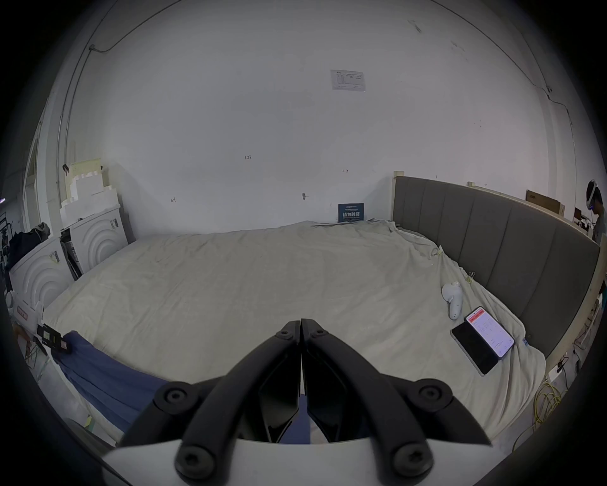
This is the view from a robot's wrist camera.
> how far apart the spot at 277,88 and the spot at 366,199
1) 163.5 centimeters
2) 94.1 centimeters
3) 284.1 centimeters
2) 94.1 centimeters
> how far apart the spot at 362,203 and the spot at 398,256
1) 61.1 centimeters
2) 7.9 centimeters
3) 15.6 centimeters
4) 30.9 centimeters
1) 61.1 centimeters
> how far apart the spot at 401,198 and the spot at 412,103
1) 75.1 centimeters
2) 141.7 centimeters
1) 75.1 centimeters
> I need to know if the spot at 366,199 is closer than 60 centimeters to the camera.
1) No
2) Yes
1) No
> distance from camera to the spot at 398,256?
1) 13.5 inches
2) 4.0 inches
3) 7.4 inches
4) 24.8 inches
4) 24.8 inches
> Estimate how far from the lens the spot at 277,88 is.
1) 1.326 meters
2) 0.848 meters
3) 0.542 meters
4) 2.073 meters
2) 0.848 meters
